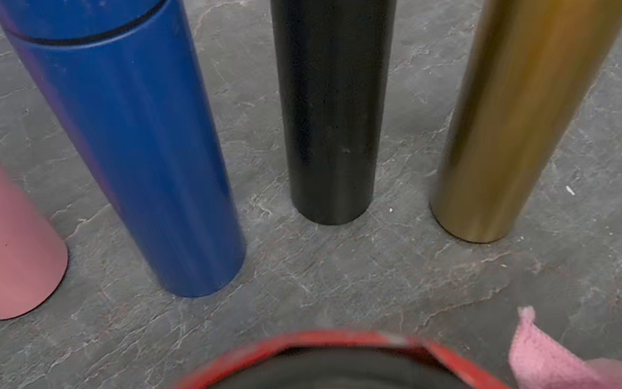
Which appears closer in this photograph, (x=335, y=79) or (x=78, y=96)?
(x=78, y=96)

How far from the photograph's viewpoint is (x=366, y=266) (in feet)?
1.064

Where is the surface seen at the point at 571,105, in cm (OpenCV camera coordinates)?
(13.5, -4.3, 23.1)

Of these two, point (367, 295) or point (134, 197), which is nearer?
point (134, 197)

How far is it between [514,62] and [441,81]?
21.4 cm

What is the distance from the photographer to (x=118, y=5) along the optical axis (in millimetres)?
158

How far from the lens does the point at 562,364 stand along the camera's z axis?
0.592ft

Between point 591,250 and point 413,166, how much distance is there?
0.467 feet

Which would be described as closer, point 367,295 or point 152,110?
point 152,110

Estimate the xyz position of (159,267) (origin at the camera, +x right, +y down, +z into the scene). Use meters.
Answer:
(-0.091, 0.041, 0.288)

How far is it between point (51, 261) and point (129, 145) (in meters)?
0.156

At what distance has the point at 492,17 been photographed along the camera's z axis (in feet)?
0.715

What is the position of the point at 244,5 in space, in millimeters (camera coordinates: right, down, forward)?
(-69, -187, 497)

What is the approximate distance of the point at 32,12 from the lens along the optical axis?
15.3cm

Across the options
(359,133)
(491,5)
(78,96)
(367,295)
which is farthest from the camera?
(367,295)

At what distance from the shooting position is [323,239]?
1.108ft

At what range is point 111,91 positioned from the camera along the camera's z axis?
0.179m

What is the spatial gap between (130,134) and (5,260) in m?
0.141

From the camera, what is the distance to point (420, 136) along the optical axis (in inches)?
15.35

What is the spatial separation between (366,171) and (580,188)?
182mm

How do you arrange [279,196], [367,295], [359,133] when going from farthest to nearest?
[279,196] > [367,295] > [359,133]

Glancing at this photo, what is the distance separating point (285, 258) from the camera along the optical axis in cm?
33.0

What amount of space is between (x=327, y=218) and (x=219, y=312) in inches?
3.74
